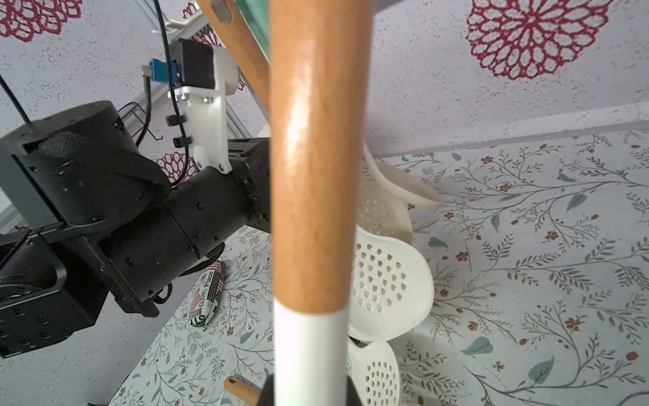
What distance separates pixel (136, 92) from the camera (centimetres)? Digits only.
75.7

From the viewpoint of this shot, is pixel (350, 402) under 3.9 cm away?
no

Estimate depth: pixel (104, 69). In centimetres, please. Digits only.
70.3

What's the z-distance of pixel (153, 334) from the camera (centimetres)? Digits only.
77.5

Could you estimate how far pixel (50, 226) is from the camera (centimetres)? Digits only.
17.8

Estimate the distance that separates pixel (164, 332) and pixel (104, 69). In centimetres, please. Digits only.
58.8

